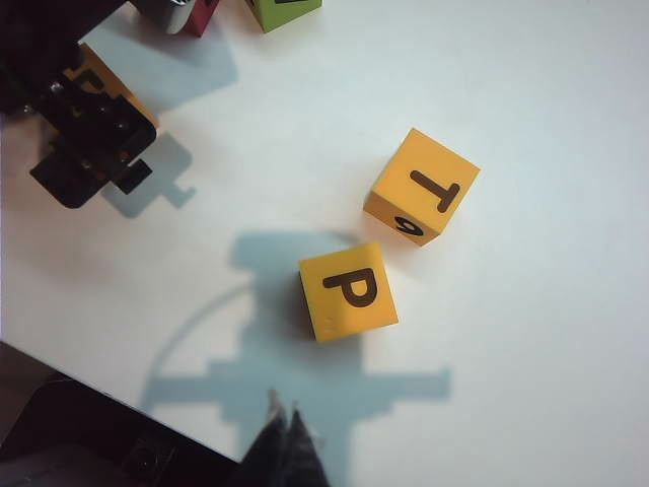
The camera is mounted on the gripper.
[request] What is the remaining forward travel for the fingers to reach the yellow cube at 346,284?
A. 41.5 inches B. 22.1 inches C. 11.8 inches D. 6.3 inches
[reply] D
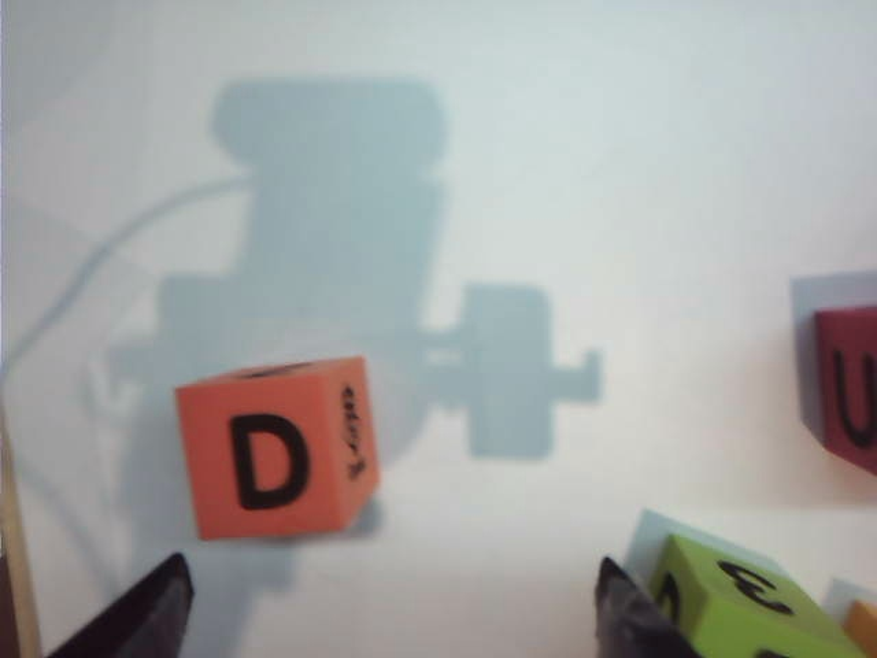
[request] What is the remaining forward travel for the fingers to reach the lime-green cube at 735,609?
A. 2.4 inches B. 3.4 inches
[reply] A
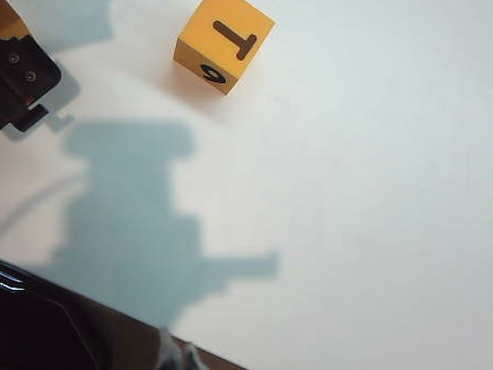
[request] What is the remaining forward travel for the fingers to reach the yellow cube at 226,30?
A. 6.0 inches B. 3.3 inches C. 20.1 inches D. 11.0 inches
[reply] D
